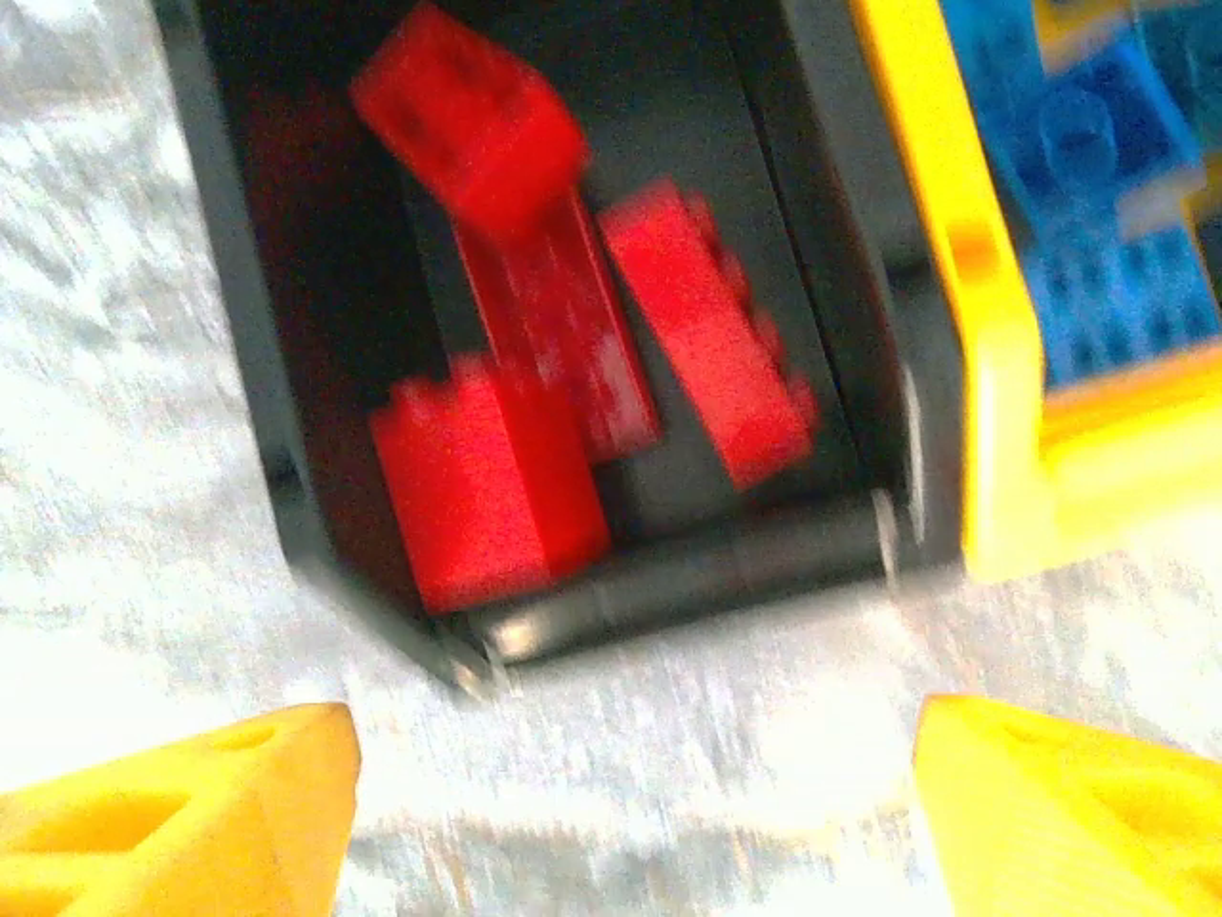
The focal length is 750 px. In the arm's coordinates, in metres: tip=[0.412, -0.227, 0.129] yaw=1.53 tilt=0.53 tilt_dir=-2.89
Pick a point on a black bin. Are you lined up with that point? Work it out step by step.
Black bin: pixel (230, 325)
Where the gripper would land: (687, 636)
Error right in the image ≈ -0.080 m
Error up in the image ≈ 0.063 m
Image right, in the arm's axes = (cos(yaw), sin(yaw)) = (cos(1.53), sin(1.53)) = (0.041, 0.999)
Image up, in the arm's axes = (-sin(yaw), cos(yaw)) = (-0.999, 0.041)
Move = error right · image right + error up · image up = -0.080 · (0.041, 0.999) + 0.063 · (-0.999, 0.041) = (-0.066, -0.077) m
Target = tip + move = (0.412, -0.227) + (-0.066, -0.077) = (0.346, -0.304) m
Length of the move = √((-0.066)² + (-0.077)²) = 0.101 m
Lined up (within 0.02 m)? 0.101 ≥ 0.02, so no
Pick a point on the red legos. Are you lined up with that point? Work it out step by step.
Red legos: pixel (506, 488)
Where the gripper would land: (687, 636)
Error right in the image ≈ -0.033 m
Error up in the image ≈ 0.033 m
Image right, in the arm's axes = (cos(yaw), sin(yaw)) = (cos(1.53), sin(1.53)) = (0.041, 0.999)
Image up, in the arm's axes = (-sin(yaw), cos(yaw)) = (-0.999, 0.041)
Move = error right · image right + error up · image up = -0.033 · (0.041, 0.999) + 0.033 · (-0.999, 0.041) = (-0.034, -0.032) m
Target = tip + move = (0.412, -0.227) + (-0.034, -0.032) = (0.378, -0.259) m
Length of the move = √((-0.034)² + (-0.032)²) = 0.047 m
Lined up (within 0.02 m)? 0.047 ≥ 0.02, so no
